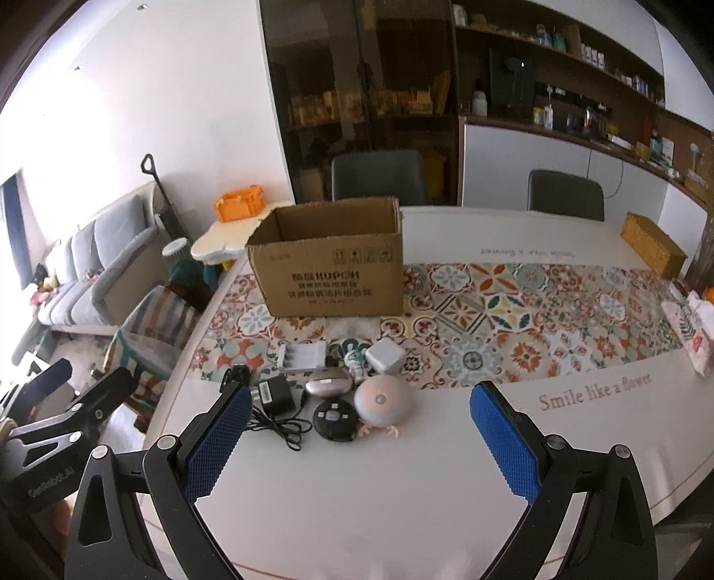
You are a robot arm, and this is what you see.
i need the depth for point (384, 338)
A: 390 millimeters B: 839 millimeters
A: 390 millimeters
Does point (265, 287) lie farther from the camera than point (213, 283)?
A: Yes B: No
B: No
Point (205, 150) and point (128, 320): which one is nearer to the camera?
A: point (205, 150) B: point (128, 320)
B: point (128, 320)
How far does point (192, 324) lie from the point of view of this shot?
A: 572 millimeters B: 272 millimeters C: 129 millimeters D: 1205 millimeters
A: 572 millimeters
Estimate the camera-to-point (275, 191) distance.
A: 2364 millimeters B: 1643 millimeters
B: 1643 millimeters
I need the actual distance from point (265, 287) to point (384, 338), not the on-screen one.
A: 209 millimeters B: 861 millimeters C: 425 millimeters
A: 209 millimeters
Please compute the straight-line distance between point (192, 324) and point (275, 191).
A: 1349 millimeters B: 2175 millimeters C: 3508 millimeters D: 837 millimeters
A: 1349 millimeters
